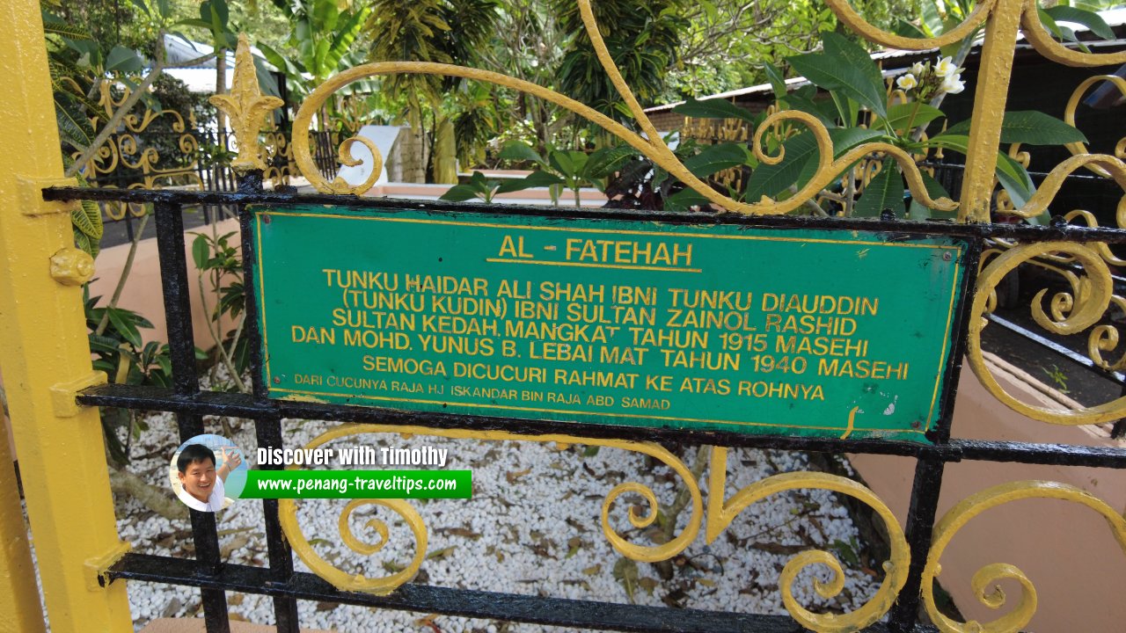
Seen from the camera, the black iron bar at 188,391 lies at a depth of 67.7cm.
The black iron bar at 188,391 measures 1.8cm across.
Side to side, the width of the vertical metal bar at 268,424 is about 2.2cm.
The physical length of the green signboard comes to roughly 55.5cm.
